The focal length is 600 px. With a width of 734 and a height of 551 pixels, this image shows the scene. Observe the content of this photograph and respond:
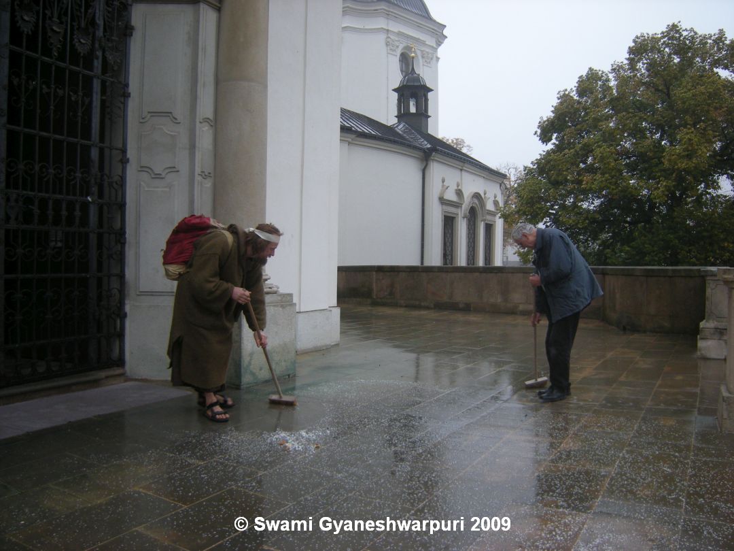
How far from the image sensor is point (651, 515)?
9.87 ft

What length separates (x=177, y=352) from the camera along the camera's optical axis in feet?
15.9

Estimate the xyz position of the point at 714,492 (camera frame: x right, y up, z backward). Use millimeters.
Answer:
(1892, -1178, -3291)

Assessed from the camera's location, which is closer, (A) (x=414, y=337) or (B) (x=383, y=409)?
(B) (x=383, y=409)

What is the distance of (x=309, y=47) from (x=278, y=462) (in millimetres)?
6023

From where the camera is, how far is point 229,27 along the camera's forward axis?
6.42m

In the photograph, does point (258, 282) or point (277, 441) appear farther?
point (258, 282)

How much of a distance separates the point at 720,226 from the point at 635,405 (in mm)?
19407

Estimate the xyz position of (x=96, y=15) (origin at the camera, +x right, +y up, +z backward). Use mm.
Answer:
(-2690, 2582, -6020)

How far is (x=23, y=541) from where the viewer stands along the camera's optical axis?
271 cm

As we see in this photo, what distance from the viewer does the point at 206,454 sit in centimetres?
394

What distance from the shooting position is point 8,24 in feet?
16.7

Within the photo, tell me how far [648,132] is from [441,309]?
14.0 meters

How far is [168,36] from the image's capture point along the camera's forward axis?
640 centimetres

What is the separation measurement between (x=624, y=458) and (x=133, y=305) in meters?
4.80

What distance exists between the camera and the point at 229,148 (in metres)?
6.35

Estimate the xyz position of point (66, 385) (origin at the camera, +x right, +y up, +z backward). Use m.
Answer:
(-2.79, -1.02, -5.62)

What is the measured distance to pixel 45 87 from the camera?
5.53 meters

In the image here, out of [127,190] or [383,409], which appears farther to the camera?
[127,190]

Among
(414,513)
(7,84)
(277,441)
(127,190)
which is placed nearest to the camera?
(414,513)

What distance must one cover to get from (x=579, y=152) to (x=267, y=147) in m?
20.6

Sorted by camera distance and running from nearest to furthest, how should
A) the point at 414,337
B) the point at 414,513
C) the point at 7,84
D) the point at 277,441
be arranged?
the point at 414,513 < the point at 277,441 < the point at 7,84 < the point at 414,337

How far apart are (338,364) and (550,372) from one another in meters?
2.69
